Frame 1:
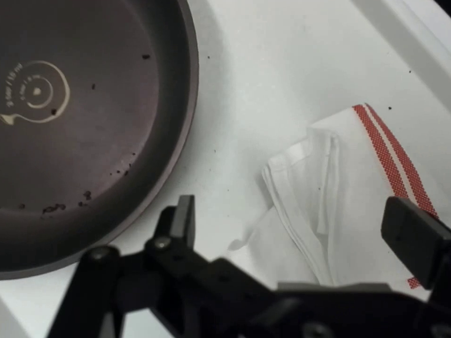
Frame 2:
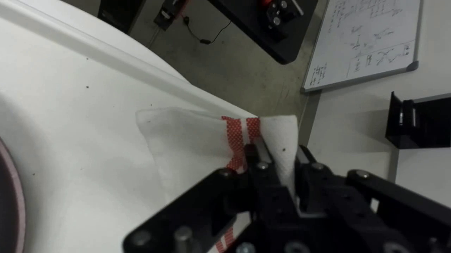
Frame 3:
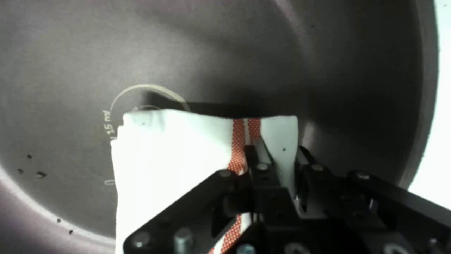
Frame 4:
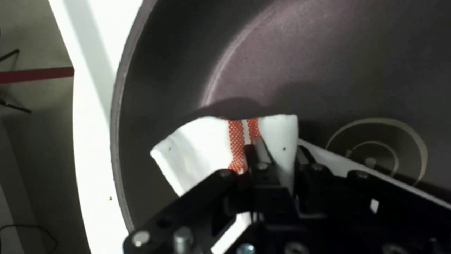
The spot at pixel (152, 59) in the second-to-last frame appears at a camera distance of 6.6 inches.
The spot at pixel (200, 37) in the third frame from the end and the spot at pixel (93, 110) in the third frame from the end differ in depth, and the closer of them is the spot at pixel (93, 110) in the third frame from the end.
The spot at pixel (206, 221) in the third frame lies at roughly 3.8 inches from the camera.
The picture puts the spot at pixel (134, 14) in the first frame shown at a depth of 12.3 inches.
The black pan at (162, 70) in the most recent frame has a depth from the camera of 6.7 inches.
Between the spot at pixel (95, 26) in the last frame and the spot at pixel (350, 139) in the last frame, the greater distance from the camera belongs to the spot at pixel (95, 26) in the last frame.
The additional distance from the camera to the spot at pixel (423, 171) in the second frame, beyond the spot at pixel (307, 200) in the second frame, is 32.9 inches.
